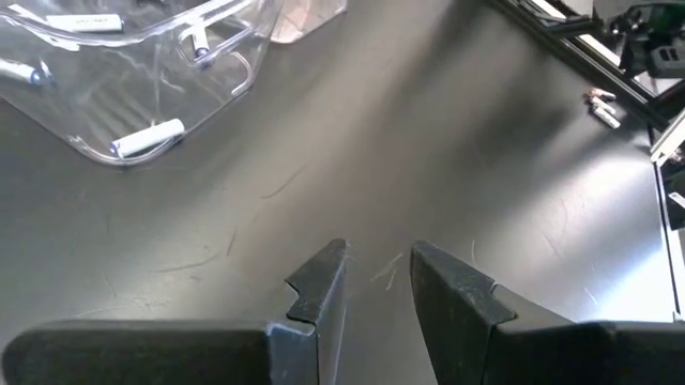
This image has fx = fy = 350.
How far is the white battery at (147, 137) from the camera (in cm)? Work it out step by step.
Physical span ≈ 4.6 cm
Edge pixels: (112, 151), (182, 124)
Span in pixels = √((182 - 112)² + (151 - 124)²) = 75 px
Depth = focal length × physical span / span in pixels = 350 × 4.6 / 75 = 21.5 cm
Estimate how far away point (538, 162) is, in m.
0.41
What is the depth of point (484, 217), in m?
0.33
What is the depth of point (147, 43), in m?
0.27
